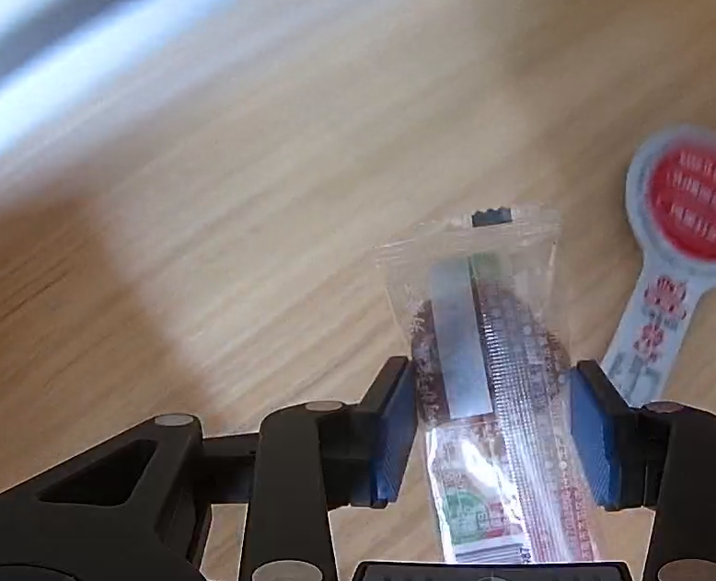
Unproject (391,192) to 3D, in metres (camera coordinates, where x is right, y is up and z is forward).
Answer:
(0.011, 0.033, 0.226)

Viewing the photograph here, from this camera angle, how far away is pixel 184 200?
0.217m

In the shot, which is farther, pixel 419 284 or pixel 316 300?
pixel 316 300

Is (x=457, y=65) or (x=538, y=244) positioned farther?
(x=457, y=65)

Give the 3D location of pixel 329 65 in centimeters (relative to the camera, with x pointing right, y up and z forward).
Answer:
(-1.1, 7.6, 22.5)

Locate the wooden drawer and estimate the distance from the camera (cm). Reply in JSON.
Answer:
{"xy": [193, 176], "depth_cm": 21.7}

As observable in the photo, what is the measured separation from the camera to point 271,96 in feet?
0.729

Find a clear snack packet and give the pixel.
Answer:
[479,304]

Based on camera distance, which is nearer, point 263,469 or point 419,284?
point 263,469

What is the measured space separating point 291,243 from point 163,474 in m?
0.143

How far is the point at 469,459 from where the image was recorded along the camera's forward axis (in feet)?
0.445

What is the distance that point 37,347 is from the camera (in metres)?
0.211

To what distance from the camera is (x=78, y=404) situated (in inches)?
8.32

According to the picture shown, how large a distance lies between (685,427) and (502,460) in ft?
0.163

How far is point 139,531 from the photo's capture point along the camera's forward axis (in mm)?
70

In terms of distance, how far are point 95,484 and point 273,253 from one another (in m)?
0.141

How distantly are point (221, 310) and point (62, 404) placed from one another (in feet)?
0.211

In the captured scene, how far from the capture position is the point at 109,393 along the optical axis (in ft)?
0.699

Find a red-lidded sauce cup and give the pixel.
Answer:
[699,203]

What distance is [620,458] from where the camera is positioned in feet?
0.311
